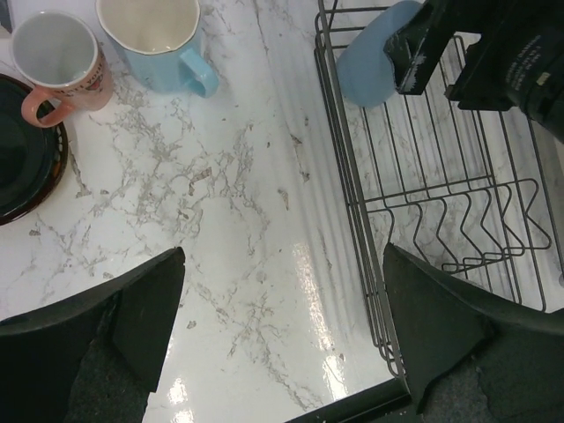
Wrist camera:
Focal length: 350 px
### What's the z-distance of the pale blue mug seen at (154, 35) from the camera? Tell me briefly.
Around 13.2 inches.

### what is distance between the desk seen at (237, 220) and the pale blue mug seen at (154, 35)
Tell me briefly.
Roughly 8.1 inches in a straight line.

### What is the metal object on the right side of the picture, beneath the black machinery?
It is a wire rack, like one used for drying dishes.

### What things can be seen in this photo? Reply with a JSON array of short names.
["pink mug", "light blue mug", "dark round dish", "wire rack", "light blue rounded object", "black robot gripper", "tabletop"]

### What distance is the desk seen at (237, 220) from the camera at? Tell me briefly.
Looks like 15.7 inches.

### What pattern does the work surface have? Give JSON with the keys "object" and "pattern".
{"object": "work surface", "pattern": "white marble with grey and brownish veins"}

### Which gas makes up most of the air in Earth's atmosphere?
Nitrogen

